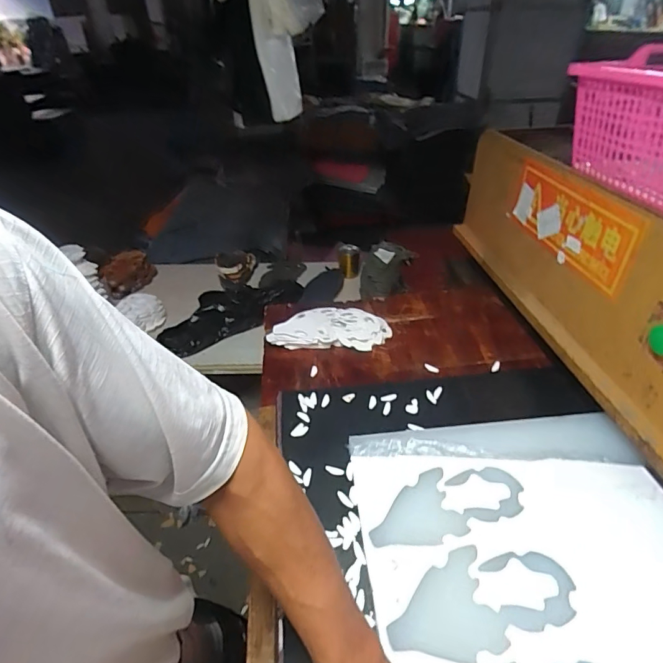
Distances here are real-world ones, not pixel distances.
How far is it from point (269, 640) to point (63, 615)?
309 mm

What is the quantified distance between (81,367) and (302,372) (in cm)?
62.6

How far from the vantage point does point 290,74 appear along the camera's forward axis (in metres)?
1.05

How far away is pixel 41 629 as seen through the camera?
0.22 m

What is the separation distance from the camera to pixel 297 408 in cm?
78.4

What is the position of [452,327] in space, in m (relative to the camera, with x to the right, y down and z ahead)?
(0.271, -0.009, 0.963)

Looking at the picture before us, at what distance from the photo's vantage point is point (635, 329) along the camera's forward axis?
2.022 feet

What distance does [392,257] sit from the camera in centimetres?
121.5

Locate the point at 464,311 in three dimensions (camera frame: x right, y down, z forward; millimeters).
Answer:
(317, -48, 1020)

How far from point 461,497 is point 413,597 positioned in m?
0.15

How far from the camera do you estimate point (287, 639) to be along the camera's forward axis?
49.1cm

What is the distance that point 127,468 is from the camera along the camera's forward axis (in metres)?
0.31

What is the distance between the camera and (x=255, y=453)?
0.37 meters

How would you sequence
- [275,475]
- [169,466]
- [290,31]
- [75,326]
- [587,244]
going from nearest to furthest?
[75,326], [169,466], [275,475], [587,244], [290,31]

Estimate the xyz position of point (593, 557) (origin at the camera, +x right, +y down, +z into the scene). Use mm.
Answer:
(319, 275, 523)

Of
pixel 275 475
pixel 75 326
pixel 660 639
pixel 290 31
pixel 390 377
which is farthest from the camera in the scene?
pixel 290 31

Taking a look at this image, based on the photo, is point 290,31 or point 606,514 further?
point 290,31

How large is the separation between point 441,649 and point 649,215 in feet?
1.94

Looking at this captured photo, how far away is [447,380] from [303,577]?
536mm

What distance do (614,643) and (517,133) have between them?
3.238 ft

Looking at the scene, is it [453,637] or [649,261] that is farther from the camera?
[649,261]

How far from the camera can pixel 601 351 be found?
2.241ft
